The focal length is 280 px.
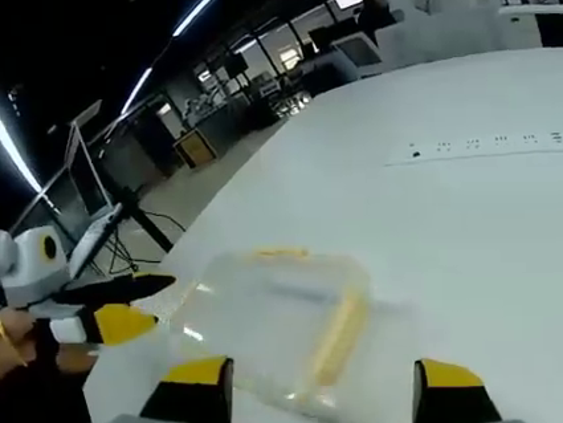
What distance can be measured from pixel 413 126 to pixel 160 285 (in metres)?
0.448

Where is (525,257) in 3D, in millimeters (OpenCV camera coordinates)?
(194, 35, 158)

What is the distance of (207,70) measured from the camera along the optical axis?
4.968 metres

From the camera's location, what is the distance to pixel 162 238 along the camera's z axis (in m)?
0.834

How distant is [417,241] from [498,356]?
138 millimetres

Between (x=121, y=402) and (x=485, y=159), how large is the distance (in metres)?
0.602

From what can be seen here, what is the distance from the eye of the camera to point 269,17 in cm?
434.3

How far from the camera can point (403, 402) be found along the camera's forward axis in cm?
14.2

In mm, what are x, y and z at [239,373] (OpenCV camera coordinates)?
(-46, 157, 240)

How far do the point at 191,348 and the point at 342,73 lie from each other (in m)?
4.331

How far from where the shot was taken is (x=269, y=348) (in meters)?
0.246

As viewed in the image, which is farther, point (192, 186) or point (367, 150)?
point (192, 186)

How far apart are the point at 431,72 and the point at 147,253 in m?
2.963

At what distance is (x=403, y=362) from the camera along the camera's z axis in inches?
6.49

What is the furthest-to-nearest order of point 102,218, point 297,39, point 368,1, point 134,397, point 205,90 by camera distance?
point 205,90 → point 297,39 → point 368,1 → point 102,218 → point 134,397

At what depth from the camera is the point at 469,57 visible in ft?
2.008

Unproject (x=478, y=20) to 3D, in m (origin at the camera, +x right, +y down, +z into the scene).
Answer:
(0.598, -0.638, 0.567)

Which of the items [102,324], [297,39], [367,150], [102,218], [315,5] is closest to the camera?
[102,324]

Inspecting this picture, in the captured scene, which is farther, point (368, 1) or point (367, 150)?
point (368, 1)

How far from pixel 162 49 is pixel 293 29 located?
8.038 feet

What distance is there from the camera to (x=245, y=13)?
14.151ft

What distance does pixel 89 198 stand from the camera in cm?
65.9

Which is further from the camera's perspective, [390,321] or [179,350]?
[179,350]
